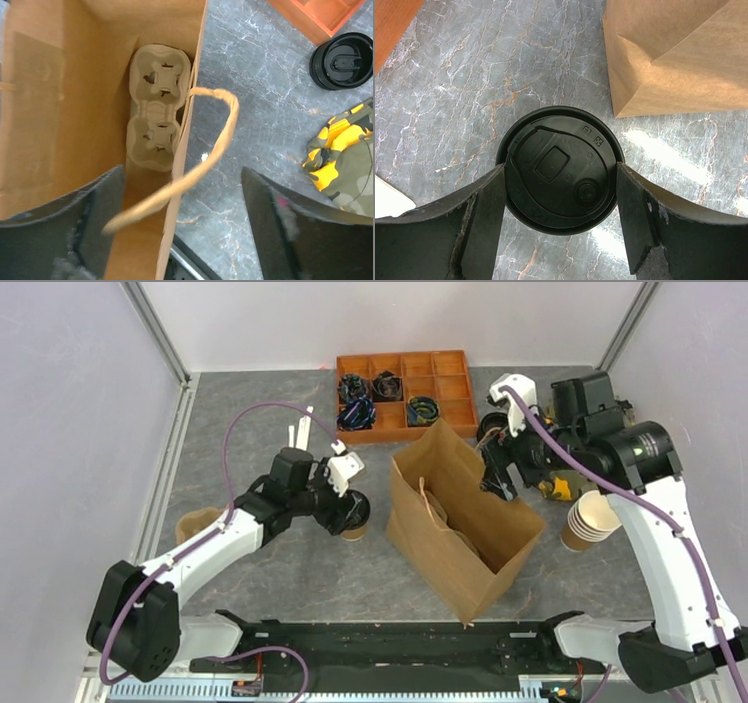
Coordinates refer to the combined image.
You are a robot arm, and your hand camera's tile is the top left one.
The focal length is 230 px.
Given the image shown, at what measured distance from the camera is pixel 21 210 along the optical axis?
0.180 m

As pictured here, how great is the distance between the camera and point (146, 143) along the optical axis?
0.432 meters

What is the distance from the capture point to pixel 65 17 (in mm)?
193

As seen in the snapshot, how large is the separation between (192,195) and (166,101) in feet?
0.643

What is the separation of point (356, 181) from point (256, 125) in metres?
0.202

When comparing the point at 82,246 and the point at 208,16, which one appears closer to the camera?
the point at 82,246

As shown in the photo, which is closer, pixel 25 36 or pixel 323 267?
pixel 323 267

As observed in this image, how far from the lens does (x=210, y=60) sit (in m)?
0.441

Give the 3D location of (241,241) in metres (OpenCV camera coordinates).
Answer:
(0.116, 0.207, 0.463)

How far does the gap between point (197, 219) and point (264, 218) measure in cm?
37.7

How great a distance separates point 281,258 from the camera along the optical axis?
3.56 inches

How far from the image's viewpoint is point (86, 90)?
0.256 m

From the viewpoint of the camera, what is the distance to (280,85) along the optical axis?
0.438 m

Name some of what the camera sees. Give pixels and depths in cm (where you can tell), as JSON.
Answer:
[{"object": "twisted paper handle", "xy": [223, 142]}, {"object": "pulp cup carrier", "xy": [157, 105], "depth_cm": 38.9}]

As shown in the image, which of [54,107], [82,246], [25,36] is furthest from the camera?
[54,107]

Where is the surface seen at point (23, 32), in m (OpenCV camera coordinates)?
(-0.115, -0.076, 0.159)

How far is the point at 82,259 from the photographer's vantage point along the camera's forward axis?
0.292 ft

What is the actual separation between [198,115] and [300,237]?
1.255 ft
